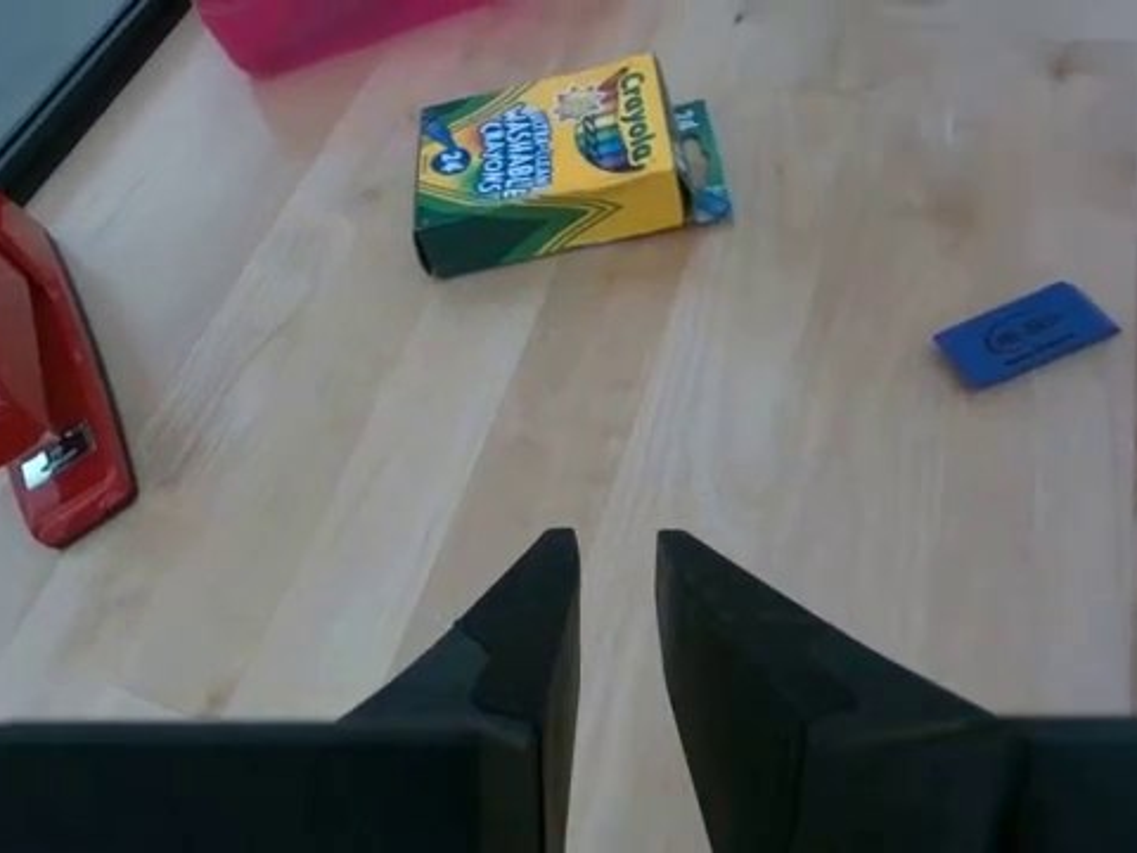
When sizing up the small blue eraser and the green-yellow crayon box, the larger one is the green-yellow crayon box.
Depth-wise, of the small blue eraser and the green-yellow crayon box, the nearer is the small blue eraser.
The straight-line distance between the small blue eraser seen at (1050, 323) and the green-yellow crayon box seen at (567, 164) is 16 centimetres.
